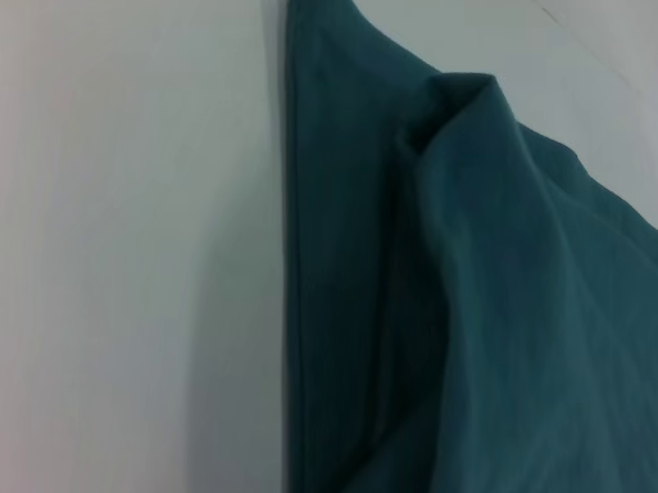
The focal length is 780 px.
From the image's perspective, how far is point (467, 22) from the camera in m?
0.379

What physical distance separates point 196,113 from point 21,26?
0.054 meters

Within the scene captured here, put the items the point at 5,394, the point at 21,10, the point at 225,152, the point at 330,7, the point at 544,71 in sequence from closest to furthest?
the point at 5,394 < the point at 21,10 < the point at 225,152 < the point at 330,7 < the point at 544,71

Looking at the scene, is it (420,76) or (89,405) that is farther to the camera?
(420,76)

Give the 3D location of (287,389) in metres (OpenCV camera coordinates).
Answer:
(-0.011, 0.040, 0.216)

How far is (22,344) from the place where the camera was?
6.54 inches

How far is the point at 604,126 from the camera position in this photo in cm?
46.4

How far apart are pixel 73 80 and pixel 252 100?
0.063 m

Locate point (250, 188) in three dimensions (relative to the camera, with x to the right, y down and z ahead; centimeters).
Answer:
(-2.3, -1.7, 23.2)

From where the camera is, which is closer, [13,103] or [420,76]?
[13,103]

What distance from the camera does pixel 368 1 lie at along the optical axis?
316 mm

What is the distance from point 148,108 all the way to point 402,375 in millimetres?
109

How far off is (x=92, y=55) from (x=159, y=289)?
0.213 feet

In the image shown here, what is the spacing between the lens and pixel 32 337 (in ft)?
0.551

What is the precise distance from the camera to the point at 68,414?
168mm

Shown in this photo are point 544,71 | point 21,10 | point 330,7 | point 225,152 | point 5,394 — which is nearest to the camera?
point 5,394

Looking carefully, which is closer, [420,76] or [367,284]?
[367,284]

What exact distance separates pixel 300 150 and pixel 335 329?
59mm

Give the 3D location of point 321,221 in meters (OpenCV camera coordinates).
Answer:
(-0.002, -0.008, 0.245)

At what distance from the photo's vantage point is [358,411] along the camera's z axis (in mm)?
231

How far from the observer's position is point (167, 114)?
21.7 centimetres

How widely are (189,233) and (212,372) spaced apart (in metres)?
0.038

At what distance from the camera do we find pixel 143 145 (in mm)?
207
